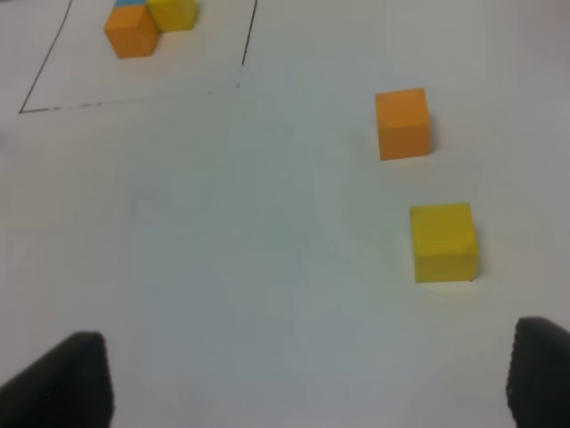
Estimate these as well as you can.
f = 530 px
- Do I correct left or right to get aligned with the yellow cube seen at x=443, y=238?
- Right
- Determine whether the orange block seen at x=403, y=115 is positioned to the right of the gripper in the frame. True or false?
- True
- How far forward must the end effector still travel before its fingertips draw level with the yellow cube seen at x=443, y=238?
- 0.227 m
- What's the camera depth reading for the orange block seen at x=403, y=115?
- 0.432 m
